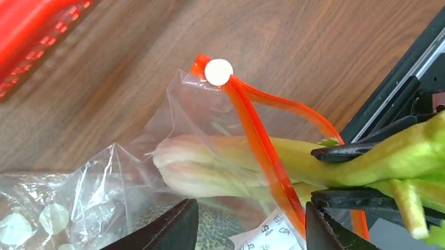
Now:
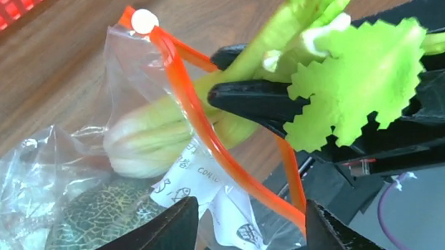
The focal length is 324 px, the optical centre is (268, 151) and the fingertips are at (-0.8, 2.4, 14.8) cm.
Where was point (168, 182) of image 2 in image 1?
[252, 247]
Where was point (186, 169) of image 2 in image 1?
[270, 235]
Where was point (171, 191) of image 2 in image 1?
[255, 249]
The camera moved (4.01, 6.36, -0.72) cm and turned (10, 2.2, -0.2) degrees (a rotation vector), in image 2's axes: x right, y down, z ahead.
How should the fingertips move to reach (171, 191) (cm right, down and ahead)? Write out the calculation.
Same point in image 1: (255, 249)
Lens distortion: small
Without the rotation = (255, 249) rotated by (-10, -2.2, 0.2) degrees = (241, 315)
Shift in y = 315 - 191 = 124 px
Pixels from centre = 315 - 151 = 164 px
Depth = (focal length * move down - pixels from centre * move ahead) / shift = (324 * 6.36 - 164 * (-0.72)) / 124 = (2060.64 - (-118.08)) / 124 = 2178.72 / 124 = 17.6 cm
Right of the camera = (x - centre x) * depth / focal length = (171 - 268) * 17.6 / 324 = -5.3 cm
Down from the camera = (y - centre y) * depth / focal length = (191 - 151) * 17.6 / 324 = 2.2 cm
From the fingertips = (right, down, depth) - fingertips = (-5.3, 2.2, 17.6) - (-0.8, 2.4, 14.8) = (-4.5, -0.2, 2.8) cm
Would the fingertips close on that exact spot? no
